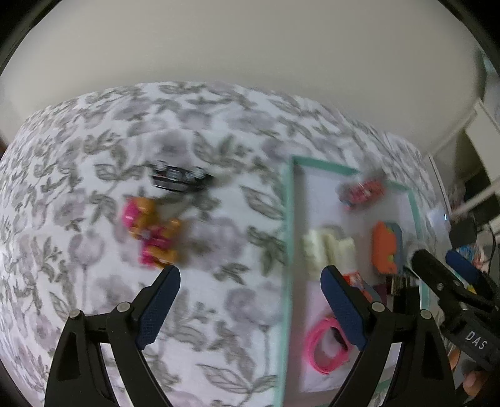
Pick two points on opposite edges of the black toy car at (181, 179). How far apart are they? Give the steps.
True size ≈ 2.5 cm
Opposite edges: (179, 192), (183, 168)
Apparent size = √((183 − 179)² + (192 − 168)²) = 24 px
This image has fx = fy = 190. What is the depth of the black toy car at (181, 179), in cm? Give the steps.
Depth = focal length × true size ÷ apparent size = 190 × 2.5 ÷ 24 = 19.8 cm
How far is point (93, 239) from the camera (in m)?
0.172
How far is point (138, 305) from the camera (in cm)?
6.9
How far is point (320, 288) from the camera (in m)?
0.188
